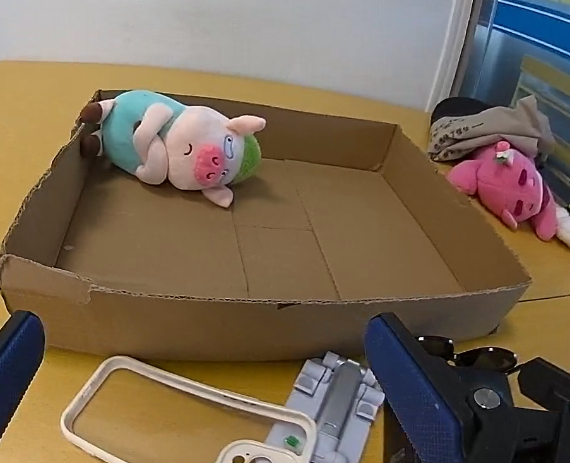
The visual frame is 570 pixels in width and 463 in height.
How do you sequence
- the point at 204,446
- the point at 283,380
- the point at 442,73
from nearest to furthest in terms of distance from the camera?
the point at 204,446, the point at 283,380, the point at 442,73

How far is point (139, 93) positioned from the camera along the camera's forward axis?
39.4 centimetres

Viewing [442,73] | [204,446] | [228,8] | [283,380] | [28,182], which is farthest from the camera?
[442,73]

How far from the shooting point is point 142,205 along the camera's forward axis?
39.1 centimetres

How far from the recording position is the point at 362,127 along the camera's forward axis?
559 millimetres

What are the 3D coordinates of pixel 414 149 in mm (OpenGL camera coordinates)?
(193, 114, -538)

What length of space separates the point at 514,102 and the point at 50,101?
1.19 m

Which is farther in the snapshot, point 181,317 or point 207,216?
point 207,216

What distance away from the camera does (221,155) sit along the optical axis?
1.287 feet

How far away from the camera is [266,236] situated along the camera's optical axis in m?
0.41

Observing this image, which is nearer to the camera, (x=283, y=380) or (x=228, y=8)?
(x=283, y=380)

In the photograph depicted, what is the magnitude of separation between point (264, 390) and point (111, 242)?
0.19 m

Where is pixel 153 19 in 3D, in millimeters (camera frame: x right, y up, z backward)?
(-313, 533, -827)

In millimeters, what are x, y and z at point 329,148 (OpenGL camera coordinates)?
(69, 121, -569)

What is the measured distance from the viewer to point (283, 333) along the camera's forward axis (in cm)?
24.8

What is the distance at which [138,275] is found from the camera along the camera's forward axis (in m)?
0.31

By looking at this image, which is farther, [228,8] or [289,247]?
[228,8]

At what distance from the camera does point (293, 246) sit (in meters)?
0.40

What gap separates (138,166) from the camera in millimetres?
404

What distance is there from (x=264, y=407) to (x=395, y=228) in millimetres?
314

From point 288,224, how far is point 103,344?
253 mm

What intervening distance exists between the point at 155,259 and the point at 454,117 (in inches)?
33.13

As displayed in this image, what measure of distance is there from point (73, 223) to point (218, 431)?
24.4 centimetres
